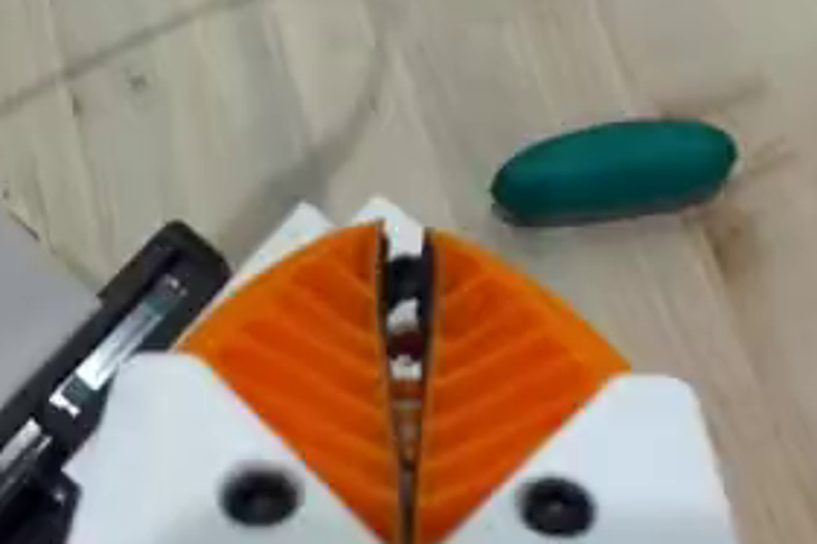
Operator: How wide does the hand have to open to take the dark green vegetable?
(a) 3.8 cm
(b) 6.9 cm
(c) 12.7 cm
Robot: (a)
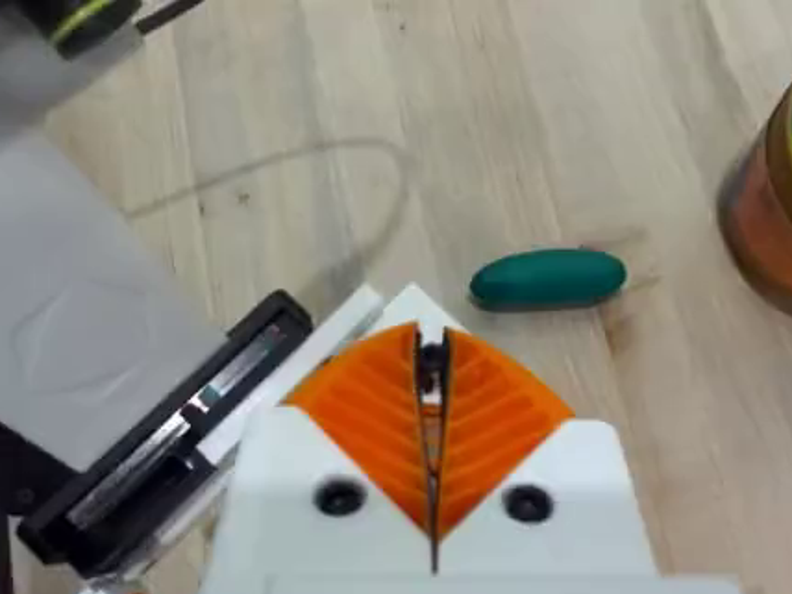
Operator: How wide does the hand have to open to take the green vegetable?
(a) 11.7 cm
(b) 3.6 cm
(c) 7.9 cm
(d) 5.3 cm
Robot: (b)
